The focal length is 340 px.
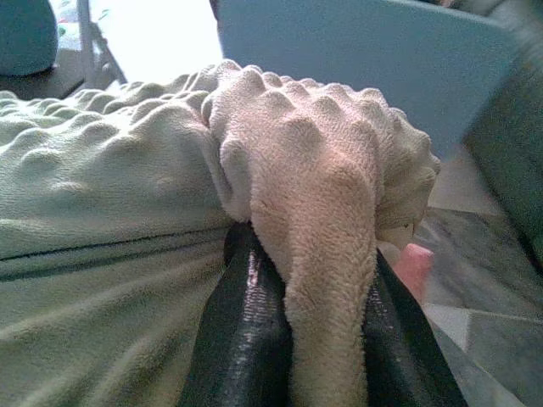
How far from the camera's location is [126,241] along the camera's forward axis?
3.83 inches

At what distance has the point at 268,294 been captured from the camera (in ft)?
0.19

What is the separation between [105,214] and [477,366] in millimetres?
936

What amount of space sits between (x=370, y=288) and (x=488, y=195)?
1099mm

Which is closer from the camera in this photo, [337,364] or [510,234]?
[337,364]

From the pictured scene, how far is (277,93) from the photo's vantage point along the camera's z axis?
9.4 centimetres

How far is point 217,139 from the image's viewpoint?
0.09 meters

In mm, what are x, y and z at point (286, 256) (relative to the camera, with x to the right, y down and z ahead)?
(3, 10, 62)

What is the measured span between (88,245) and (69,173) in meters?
0.02

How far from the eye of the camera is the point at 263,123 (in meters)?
0.08

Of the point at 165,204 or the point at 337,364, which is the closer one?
the point at 337,364

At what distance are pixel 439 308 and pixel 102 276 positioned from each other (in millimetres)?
914

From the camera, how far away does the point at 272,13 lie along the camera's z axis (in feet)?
1.12

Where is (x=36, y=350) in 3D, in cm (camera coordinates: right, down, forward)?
(-5.4, 3.4, 7.9)

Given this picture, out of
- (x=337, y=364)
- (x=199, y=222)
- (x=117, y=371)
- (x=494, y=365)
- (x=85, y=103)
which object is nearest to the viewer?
(x=337, y=364)

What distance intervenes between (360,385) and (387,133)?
7.3 cm

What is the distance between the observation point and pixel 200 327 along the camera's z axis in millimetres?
63

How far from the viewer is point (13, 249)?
0.09 metres

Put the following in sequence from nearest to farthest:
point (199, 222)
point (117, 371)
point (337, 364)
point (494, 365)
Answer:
point (337, 364) < point (117, 371) < point (199, 222) < point (494, 365)

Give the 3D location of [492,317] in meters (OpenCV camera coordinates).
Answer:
(0.542, 0.286, 0.840)

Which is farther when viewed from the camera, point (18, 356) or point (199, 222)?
point (199, 222)

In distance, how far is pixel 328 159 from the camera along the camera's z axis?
68 millimetres
